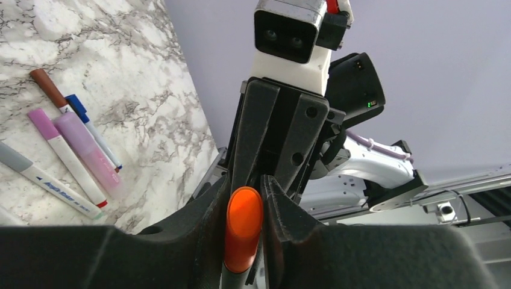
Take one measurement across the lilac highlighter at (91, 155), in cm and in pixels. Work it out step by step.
Real span ~ 2.2 cm
Opposite edges: (84, 162), (100, 149)
Span in the image = sqrt((100 - 84)**2 + (162 - 149)**2) = 21 px
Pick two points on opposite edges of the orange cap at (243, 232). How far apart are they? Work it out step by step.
Real span ~ 3.7 cm
Opposite edges: (240, 272), (247, 186)
Span in the image = sqrt((247 - 240)**2 + (272 - 186)**2) = 86 px
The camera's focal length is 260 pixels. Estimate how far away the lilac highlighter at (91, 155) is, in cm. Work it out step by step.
Distance = focal length * real span / span in the image = 260 * 2.2 / 21 = 27.2 cm
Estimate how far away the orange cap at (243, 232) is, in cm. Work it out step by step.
Distance = focal length * real span / span in the image = 260 * 3.7 / 86 = 11.2 cm
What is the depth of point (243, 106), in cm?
18.0
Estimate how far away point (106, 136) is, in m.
0.344
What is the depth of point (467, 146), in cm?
73.6
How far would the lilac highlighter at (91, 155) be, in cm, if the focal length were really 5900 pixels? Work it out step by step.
Distance = focal length * real span / span in the image = 5900 * 2.2 / 21 = 618.1 cm
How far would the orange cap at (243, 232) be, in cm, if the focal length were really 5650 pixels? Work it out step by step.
Distance = focal length * real span / span in the image = 5650 * 3.7 / 86 = 243.1 cm
